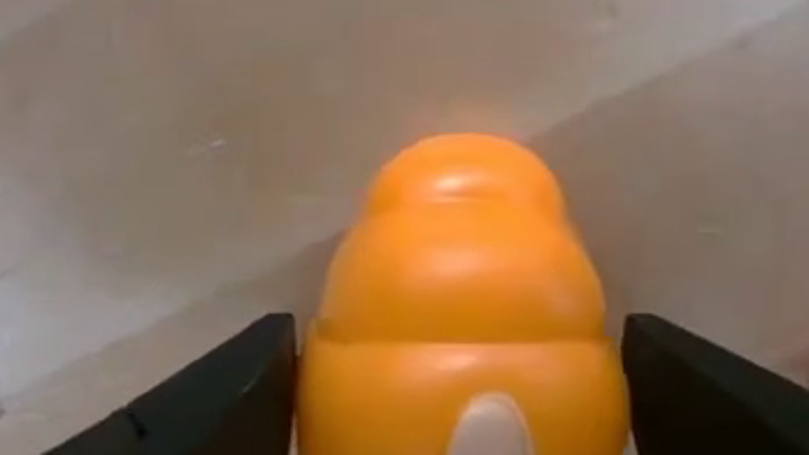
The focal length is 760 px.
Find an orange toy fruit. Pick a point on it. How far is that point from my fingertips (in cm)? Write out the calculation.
Where the fingertips would meet: pixel (474, 354), depth ≈ 11.0 cm
Orange toy fruit: pixel (463, 388), depth ≈ 8.3 cm
Forward = object depth - fingertip depth = 8.3 - 11.0 = -2.7 cm
Right of the fingertips ≈ -0.4 cm
Down from the fingertips ≈ -0.1 cm
Total distance = sqrt(forward^2 + right^2 + down^2) = sqrt((-2.7)^2 + (-0.4)^2 + (-0.1)^2) = 2.7 cm
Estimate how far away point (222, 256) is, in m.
0.11
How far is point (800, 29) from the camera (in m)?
0.10
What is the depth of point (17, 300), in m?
0.11
